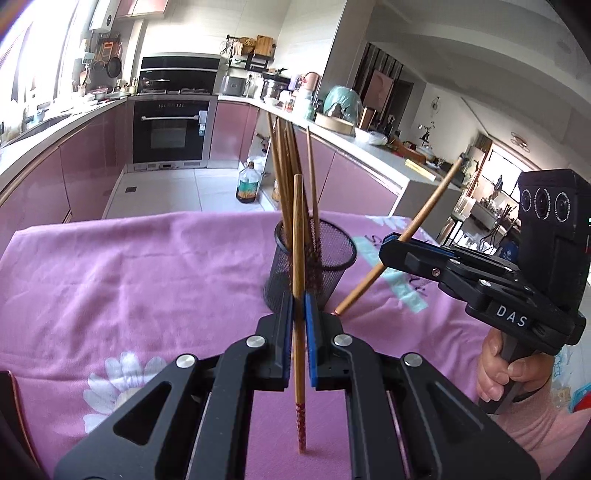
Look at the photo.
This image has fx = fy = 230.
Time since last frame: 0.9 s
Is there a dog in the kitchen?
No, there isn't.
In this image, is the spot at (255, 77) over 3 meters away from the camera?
no
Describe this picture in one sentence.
A black gripper holds a wooden chopstick upright over a table with a purple cloth, near a mesh cup of more chopsticks, while a hand holds another gripper on the right and a kitchen is visible behind.
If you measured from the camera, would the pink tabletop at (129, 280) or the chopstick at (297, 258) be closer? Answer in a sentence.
Checking the pink tabletop at (129, 280) against the chopstick at (297, 258), the one with less depth is the chopstick.
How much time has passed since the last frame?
0.9 s
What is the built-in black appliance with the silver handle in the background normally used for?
It is an oven, normally used for baking or roasting food.
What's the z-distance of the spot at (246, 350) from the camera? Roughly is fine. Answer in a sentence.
The depth of the spot at (246, 350) is 0.07 meters.
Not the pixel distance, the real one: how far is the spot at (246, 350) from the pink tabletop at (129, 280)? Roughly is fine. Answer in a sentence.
The spot at (246, 350) and the pink tabletop at (129, 280) are 0.24 meters apart.
